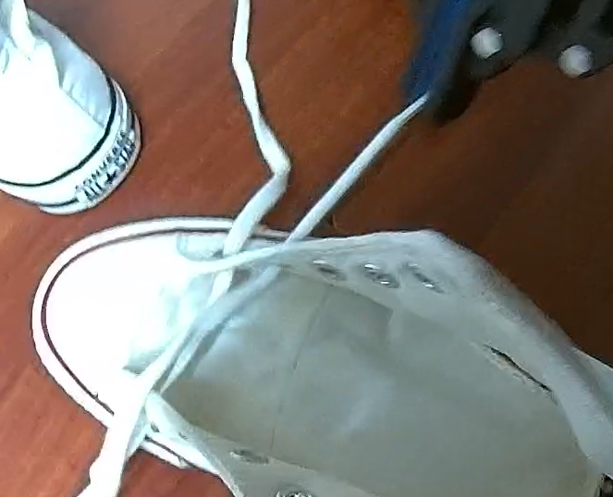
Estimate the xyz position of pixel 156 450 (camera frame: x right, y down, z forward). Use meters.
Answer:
(-0.054, 0.071, 0.237)

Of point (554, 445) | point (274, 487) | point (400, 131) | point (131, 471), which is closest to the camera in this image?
point (274, 487)

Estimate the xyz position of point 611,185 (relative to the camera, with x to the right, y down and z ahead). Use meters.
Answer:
(0.112, -0.027, 0.241)

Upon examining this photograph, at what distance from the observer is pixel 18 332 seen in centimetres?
27.8

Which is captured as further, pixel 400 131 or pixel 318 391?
pixel 400 131

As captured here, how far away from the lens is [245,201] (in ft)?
0.897

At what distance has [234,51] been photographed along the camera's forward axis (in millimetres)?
306

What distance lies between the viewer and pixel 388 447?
20.4cm

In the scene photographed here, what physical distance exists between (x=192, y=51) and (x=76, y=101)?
0.262 feet

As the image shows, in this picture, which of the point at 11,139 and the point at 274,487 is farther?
the point at 11,139

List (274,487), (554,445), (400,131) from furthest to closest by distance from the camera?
(400,131), (554,445), (274,487)

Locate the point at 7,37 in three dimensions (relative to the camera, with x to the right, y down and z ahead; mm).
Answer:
(-105, -79, 225)

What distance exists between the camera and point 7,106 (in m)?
0.237

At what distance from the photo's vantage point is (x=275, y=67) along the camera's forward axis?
298 mm

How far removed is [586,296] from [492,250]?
0.037 meters

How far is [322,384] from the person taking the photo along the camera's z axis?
214 mm

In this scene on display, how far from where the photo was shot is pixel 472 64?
0.595 ft

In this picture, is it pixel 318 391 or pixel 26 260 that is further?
pixel 26 260

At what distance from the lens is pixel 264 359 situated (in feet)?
0.713

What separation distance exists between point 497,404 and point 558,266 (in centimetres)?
6.1

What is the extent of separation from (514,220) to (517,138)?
36 millimetres

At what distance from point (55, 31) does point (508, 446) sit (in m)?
0.230
